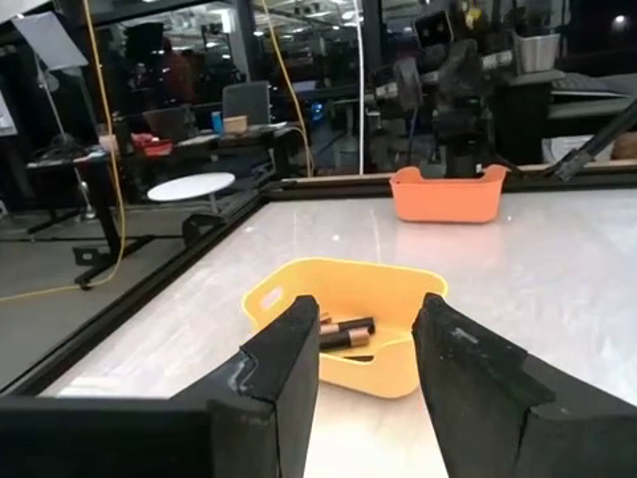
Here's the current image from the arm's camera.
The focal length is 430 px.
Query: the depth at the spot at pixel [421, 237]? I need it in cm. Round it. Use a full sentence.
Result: The depth of the spot at pixel [421, 237] is 58 centimeters.
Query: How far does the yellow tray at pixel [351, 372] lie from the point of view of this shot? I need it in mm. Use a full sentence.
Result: Seen from the camera, the yellow tray at pixel [351, 372] lies at a depth of 304 millimeters.
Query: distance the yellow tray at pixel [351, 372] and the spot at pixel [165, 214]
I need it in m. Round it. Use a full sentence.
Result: The distance separating the yellow tray at pixel [351, 372] and the spot at pixel [165, 214] is roughly 3.72 meters.
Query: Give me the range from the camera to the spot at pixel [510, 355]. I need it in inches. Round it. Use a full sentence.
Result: The range from the camera to the spot at pixel [510, 355] is 3 inches.
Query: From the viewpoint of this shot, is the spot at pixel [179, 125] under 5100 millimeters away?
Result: yes
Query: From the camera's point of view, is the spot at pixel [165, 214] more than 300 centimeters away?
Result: yes
